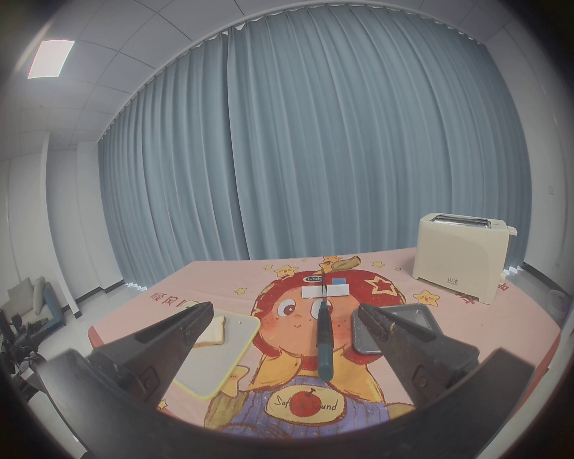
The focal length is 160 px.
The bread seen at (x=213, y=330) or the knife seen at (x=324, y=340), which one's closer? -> Pretty sure it's the knife.
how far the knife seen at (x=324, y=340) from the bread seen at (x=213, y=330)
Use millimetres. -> approx 226 millimetres
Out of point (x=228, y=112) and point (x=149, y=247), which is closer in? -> Point (x=228, y=112), I think.
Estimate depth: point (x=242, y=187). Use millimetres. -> It's roughly 1087 millimetres from the lens.
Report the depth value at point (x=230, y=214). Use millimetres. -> About 1152 millimetres from the camera.
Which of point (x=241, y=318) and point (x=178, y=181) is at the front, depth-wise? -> Point (x=241, y=318) sits closer.
